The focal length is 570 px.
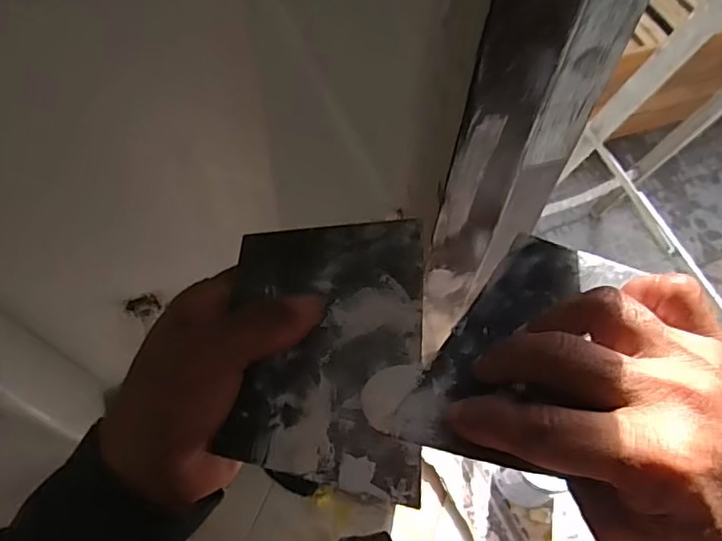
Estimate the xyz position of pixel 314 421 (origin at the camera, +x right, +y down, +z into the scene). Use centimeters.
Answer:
(-2.2, 7.0, 26.8)

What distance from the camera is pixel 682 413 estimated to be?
0.20 metres

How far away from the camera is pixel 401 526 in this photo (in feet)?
4.96

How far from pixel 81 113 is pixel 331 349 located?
27.49 inches

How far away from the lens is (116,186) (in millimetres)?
885

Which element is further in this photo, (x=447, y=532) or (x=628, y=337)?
(x=447, y=532)

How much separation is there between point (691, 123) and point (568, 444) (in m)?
1.60

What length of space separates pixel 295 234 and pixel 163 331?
0.09 m

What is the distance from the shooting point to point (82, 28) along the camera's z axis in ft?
2.46

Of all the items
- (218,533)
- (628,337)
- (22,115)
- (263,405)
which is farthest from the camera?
(218,533)

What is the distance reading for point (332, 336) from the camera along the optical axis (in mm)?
286

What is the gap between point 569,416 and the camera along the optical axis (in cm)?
21.2

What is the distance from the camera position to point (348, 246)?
311 millimetres

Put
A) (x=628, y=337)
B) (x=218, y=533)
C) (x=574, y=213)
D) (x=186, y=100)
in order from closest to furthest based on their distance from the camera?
(x=628, y=337) → (x=186, y=100) → (x=218, y=533) → (x=574, y=213)

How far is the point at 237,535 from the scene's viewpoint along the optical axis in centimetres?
150.8

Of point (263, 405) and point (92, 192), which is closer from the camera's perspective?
point (263, 405)

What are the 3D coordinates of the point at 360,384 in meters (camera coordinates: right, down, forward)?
(0.000, 0.055, 0.277)

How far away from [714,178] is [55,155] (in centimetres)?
241.2

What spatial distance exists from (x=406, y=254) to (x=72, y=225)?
2.448 feet

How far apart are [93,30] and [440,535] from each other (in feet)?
4.60

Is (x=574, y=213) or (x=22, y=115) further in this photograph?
(x=574, y=213)

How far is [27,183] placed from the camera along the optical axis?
0.82m

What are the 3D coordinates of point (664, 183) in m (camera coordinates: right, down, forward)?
(1.256, -0.359, 2.383)
